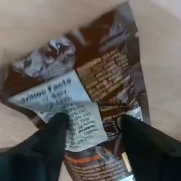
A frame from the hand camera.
Question: From this vantage point, how far off is the dark brown packet at pixel <83, 85>?
1. 243mm 2. 145mm 3. 406mm 4. 87mm
Answer: 4

Question: I'd like the distance from the camera to the surface at <65, 127>.
1. 88mm 2. 131mm
Answer: 1

Question: Compute the norm of the vector from the surface at <65, 127> to the dark brown packet at pixel <83, 85>.
1. 118mm 2. 54mm 3. 25mm 4. 11mm
Answer: 3

Question: Judging from the image, how far is the surface at <133, 107> from the surface at <4, 80>?
1. 74mm 2. 149mm 3. 597mm 4. 298mm
Answer: 1

Question: Could you estimate how far the surface at <140, 24> is from the camera?
1. 75mm 2. 235mm 3. 133mm 4. 43mm
Answer: 1

Question: How long would a straight line from the surface at <144, 173> to the surface at <140, 24> be?
1. 148mm 2. 67mm
Answer: 2

